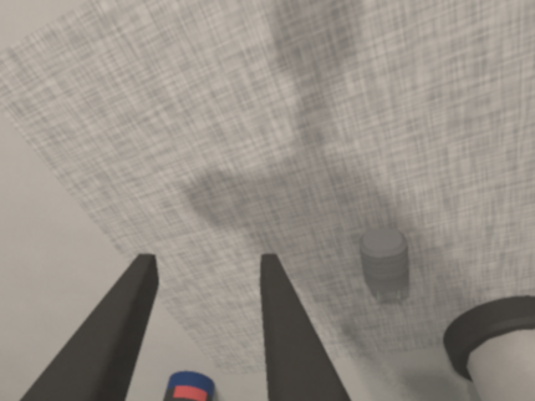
**Question for the scene: gripper goes 4cm ahead in its facing direction — is the plug still beyond it?**
Yep.

**Are my fingertips within 8cm of point x=157, y=186?**
Nope.

**To center the gripper on the plug, go left or right? Reply in plain English.**
Right for the plug.

**How far is point x=395, y=34 from the fingertips, broken down into sideways, up-down and forward-back? Use cm. Reply in plain English.**
Should be 7.9cm to the right, 6.7cm up and 7.7cm forward.

**Point x=126, y=8: lateral and vertical shift needed to align the TCP? Use cm. Reply in plain English.**
Adjust 4.0cm to the left and 7.7cm up.

**Tell me whether the jaws would still fall short of point x=126, y=8 once pushed 3.5cm along their axis.**
Yep.

